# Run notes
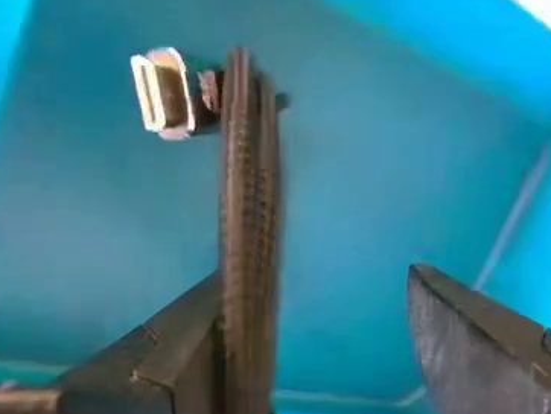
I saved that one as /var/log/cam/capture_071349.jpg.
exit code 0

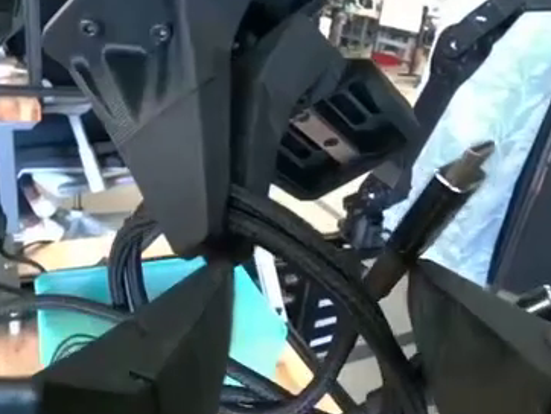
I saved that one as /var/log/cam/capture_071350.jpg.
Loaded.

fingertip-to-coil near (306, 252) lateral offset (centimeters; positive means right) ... -0.4
